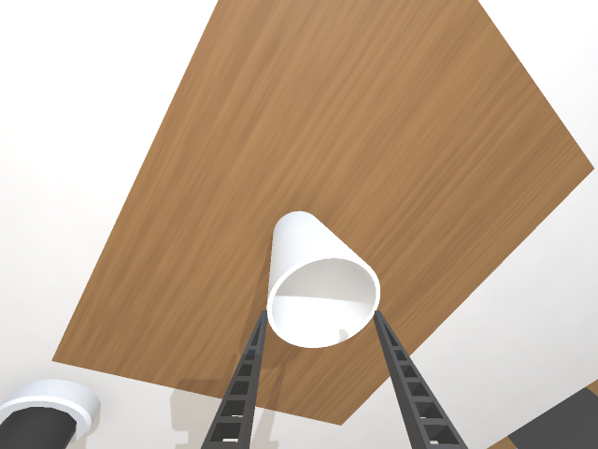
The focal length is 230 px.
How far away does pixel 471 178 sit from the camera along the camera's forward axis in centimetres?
25.0

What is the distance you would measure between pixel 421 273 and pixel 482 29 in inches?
9.61

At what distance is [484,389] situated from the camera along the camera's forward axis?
42.4 centimetres

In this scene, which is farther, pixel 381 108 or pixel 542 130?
pixel 542 130

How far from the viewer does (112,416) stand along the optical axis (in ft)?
0.963

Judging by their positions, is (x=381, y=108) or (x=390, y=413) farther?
(x=390, y=413)

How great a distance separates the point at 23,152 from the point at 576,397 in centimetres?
193.1

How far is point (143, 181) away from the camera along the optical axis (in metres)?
0.197

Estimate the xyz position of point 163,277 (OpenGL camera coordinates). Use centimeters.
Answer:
(-13.6, -5.3, -23.3)

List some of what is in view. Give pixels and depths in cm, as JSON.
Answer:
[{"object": "cup", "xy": [319, 286], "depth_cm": 20.2}]

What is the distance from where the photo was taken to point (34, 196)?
188 mm

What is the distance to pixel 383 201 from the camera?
24.3cm

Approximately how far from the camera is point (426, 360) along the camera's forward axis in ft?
1.183

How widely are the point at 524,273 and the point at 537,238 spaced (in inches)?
2.11

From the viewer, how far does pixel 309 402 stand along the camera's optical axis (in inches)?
13.79

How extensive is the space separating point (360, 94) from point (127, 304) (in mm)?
301

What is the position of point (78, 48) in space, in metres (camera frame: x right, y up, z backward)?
(-0.150, 0.120, -0.159)

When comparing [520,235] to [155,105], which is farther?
[520,235]
